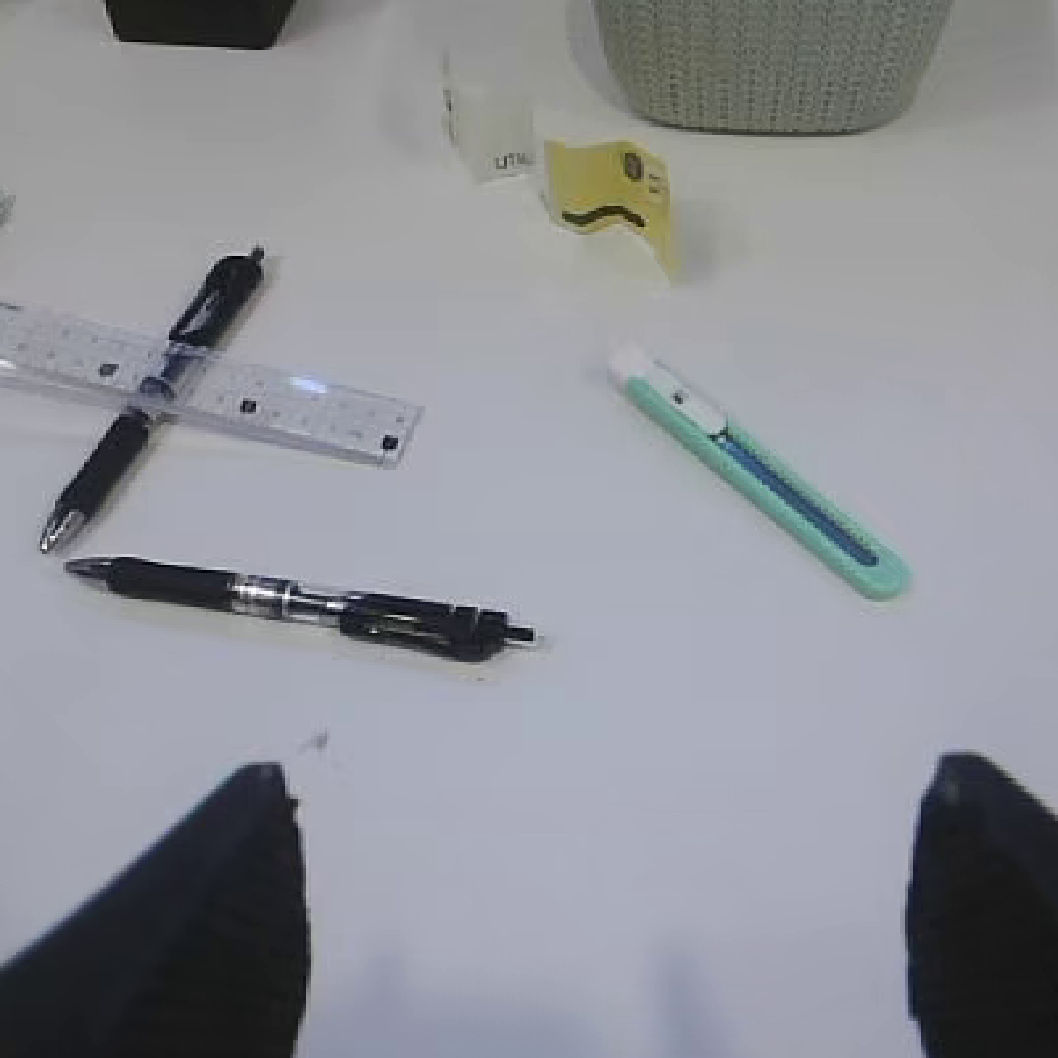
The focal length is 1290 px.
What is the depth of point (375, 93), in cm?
56.2
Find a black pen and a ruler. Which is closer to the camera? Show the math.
Black pen: at (468, 634), depth ≈ 37.9 cm
Ruler: at (35, 349), depth ≈ 45.9 cm
Comparison: 37.9 < 45.9
Answer: black pen
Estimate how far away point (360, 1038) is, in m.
0.319
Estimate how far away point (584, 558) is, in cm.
40.8
